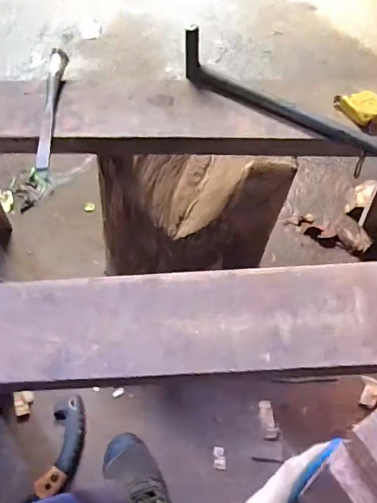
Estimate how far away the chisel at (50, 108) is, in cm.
75.4
